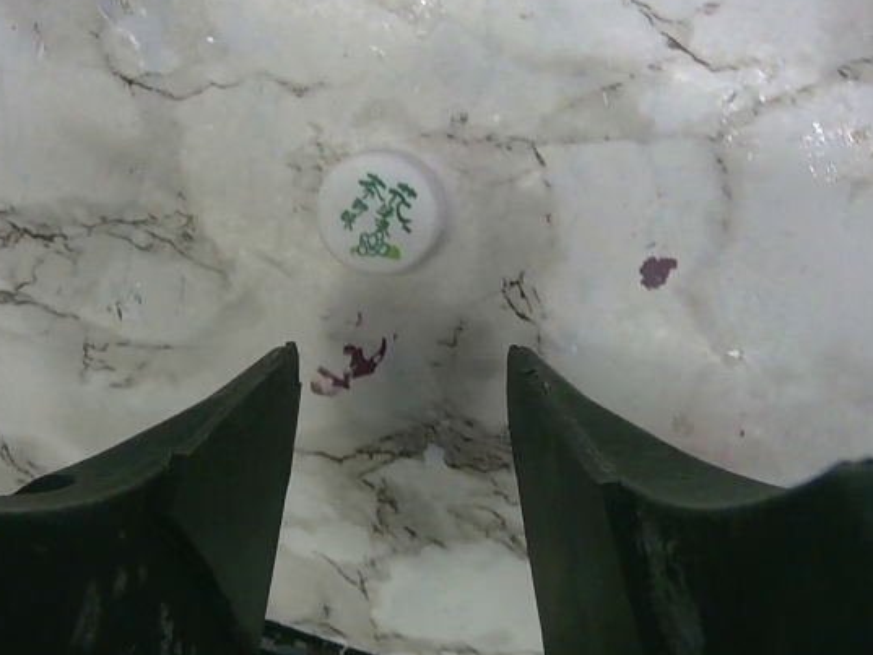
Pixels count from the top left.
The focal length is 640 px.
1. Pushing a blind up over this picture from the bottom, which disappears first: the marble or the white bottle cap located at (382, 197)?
the white bottle cap
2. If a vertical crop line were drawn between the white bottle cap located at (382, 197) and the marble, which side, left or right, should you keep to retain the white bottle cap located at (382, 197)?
left
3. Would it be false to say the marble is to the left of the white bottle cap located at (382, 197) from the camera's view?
yes
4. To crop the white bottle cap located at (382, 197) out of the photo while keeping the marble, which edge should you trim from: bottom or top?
bottom
